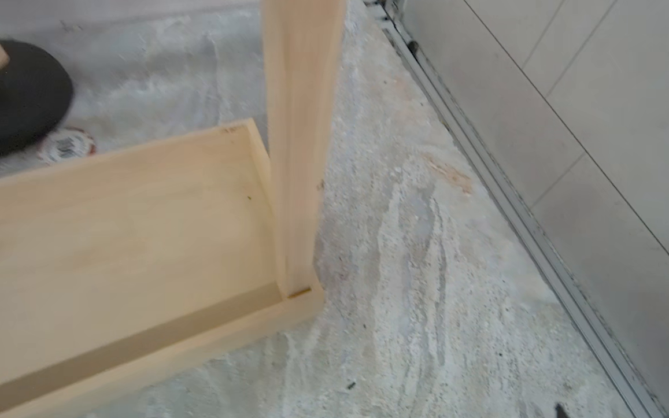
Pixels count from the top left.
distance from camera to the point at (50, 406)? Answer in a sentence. The distance from the camera to the point at (50, 406) comes out to 21.1 centimetres.
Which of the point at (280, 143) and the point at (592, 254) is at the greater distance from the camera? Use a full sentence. Of the pair the point at (280, 143) and the point at (592, 254), the one farther out is the point at (592, 254).
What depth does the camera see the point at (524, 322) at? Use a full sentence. The estimated depth of the point at (524, 322) from the camera is 29.6 centimetres.
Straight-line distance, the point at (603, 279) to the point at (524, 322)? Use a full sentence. distance from the point at (603, 279) to the point at (524, 322) is roughly 10.1 centimetres
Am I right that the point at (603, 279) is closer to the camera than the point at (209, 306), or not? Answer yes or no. No
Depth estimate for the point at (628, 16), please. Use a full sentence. Seen from the camera, the point at (628, 16) lies at a depth of 26.8 centimetres.
